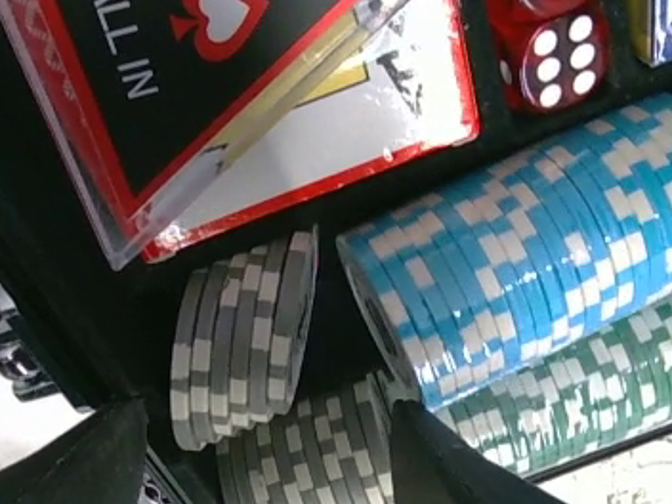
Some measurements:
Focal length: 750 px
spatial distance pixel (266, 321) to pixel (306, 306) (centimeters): 1
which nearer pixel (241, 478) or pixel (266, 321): pixel (266, 321)
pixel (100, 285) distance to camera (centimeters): 13
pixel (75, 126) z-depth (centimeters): 11
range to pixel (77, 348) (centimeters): 13
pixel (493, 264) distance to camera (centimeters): 13
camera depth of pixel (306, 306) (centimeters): 14
